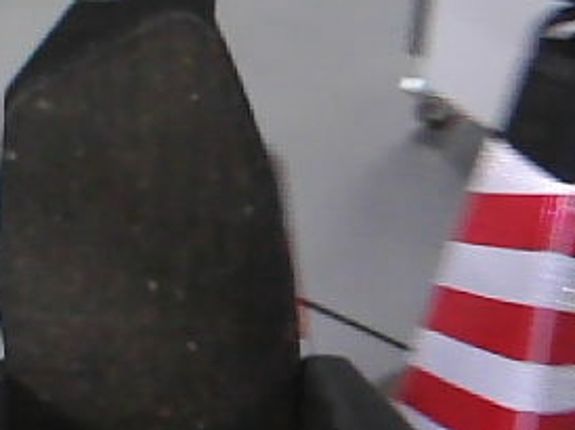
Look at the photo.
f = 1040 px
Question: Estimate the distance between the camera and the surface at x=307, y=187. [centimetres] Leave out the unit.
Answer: 182.2

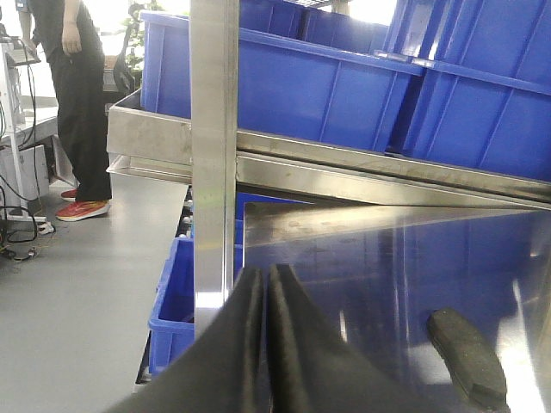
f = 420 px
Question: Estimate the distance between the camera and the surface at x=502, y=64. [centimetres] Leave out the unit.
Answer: 69.6

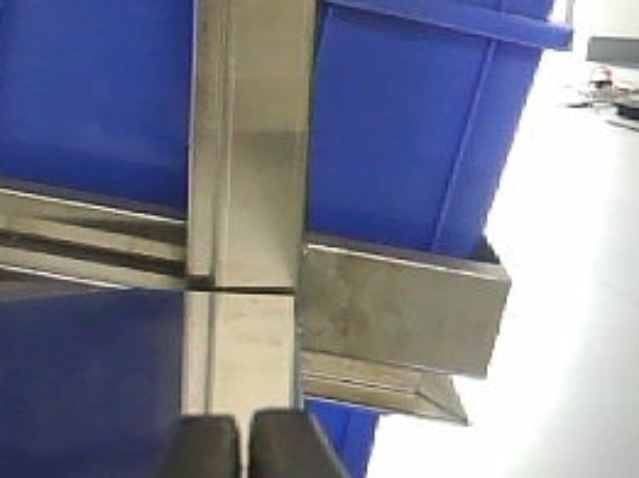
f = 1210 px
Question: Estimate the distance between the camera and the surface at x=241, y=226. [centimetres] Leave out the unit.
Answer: 65.1

